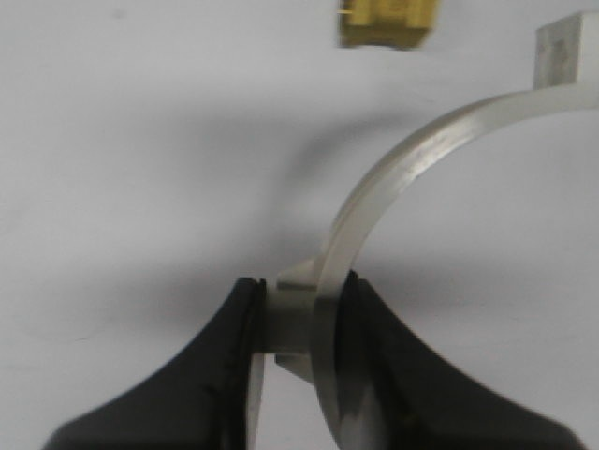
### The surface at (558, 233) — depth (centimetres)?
About 21.9 cm.

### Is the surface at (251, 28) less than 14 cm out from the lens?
No.

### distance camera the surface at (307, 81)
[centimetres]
About 19.8 cm.

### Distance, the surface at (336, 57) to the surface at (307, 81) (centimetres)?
About 1.6 cm.

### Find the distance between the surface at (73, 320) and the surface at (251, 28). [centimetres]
About 14.3 cm.

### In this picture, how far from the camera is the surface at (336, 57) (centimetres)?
About 19.9 cm.

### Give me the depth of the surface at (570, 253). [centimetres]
About 22.1 cm.

